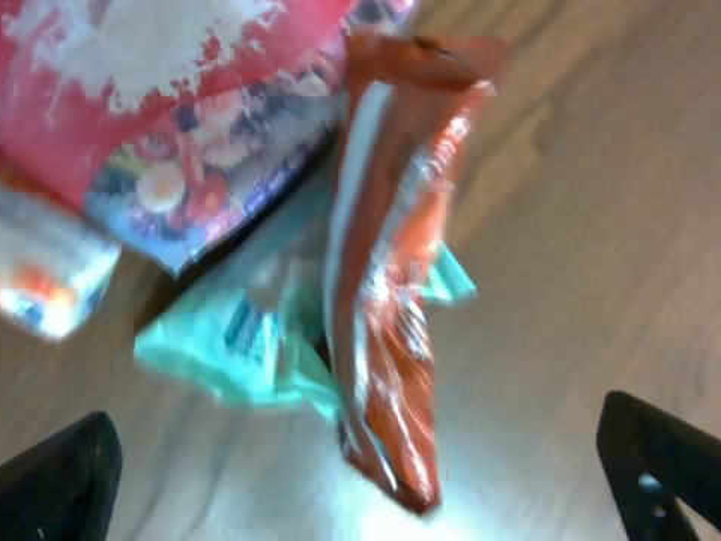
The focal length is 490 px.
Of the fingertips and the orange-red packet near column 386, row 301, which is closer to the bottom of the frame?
The fingertips are nearer the bottom of the frame than the orange-red packet near column 386, row 301.
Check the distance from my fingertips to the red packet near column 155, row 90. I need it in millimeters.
About 107 millimeters.
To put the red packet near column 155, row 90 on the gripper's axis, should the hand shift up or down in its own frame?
Move up.
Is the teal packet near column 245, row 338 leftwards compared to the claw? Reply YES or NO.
YES
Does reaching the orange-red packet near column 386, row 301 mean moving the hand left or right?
Pretty sure it's right.
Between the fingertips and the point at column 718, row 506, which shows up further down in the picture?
In the picture, the point at column 718, row 506 appears further down.
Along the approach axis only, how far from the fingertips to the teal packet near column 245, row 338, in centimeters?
6.7 centimeters in the pointing direction.
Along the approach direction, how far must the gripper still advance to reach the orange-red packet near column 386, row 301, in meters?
Around 0.063 meters to go.
